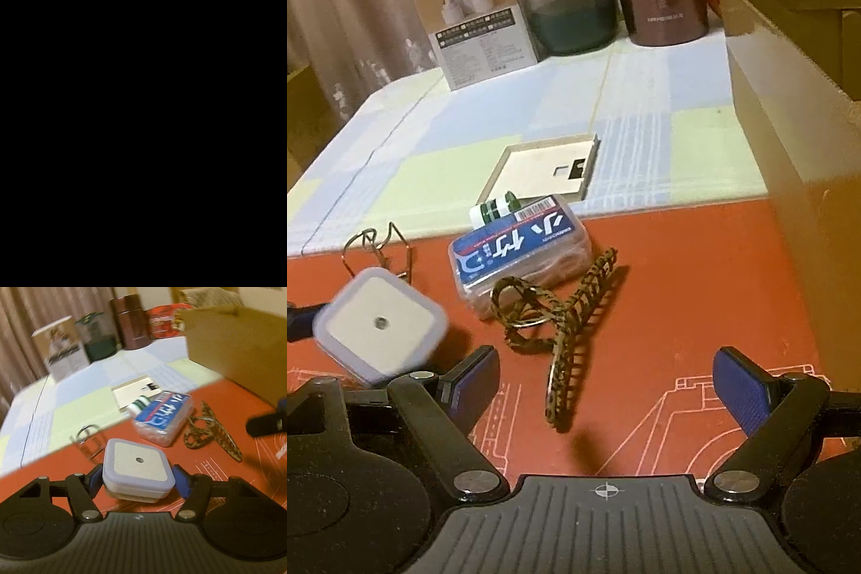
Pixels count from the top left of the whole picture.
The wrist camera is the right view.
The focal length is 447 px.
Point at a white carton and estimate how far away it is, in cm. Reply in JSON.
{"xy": [476, 21], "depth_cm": 51.0}
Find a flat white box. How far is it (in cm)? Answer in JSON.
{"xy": [547, 164], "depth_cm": 37.0}
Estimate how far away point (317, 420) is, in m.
0.069
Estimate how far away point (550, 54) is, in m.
0.578
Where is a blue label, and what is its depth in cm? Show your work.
Position in the image: (522, 252)
Edge pixels: (454, 267), (565, 212)
Size in pixels = √((565 − 454)² + (267 − 212)²) = 124 px
Actual size ≈ 7.7 cm
Depth = focal length × actual size / size in pixels = 447 × 7.7 / 124 = 27.8 cm
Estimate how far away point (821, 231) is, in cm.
16.6
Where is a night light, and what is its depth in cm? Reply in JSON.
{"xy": [379, 323], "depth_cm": 22.1}
